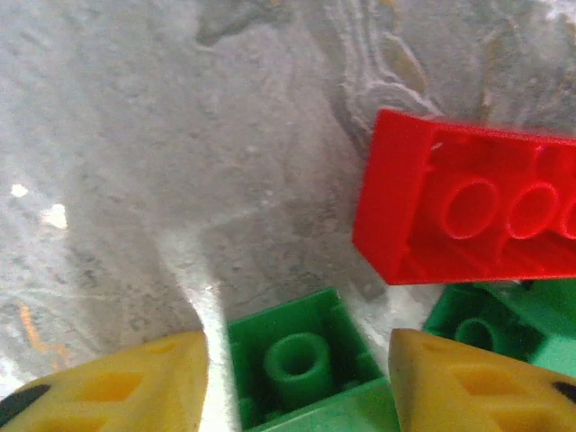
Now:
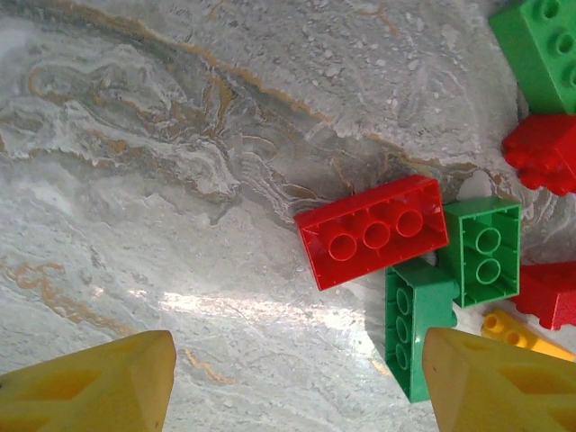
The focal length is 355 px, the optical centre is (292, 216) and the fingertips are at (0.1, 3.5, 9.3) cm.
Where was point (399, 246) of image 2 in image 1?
[545, 249]
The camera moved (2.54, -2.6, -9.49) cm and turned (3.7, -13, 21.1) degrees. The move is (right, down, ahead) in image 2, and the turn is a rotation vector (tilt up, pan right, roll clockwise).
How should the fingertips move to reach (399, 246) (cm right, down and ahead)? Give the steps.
Match in image 1: (545, 249)
Lens distortion: small
With the camera's turn undone = (545, 249) rotated by (-3.7, 13, -21.1) degrees = (689, 150)
Parallax in x = 689 − 399 = 290 px
Pixels from centre = 689 − 292 = 397 px
Depth = (focal length × move right − pixels from centre × move ahead) ÷ parallax = (355 × 2.54 − 397 × (-9.49)) ÷ 290 = (901.7 − (-3767.53)) ÷ 290 = 4669.23 ÷ 290 = 16.1 cm
Right of the camera = (x − centre x) × depth ÷ focal length = (399 − 292) × 16.1 ÷ 355 = 4.9 cm
Down from the camera = (y − centre y) × depth ÷ focal length = (246 − 216) × 16.1 ÷ 355 = 1.4 cm
From the fingertips = (right, down, depth) − fingertips = (4.9, 1.4, 16.1) − (0.1, 3.5, 9.3) = (4.8, -2.1, 6.8) cm
Would the fingertips close on that exact spot? no
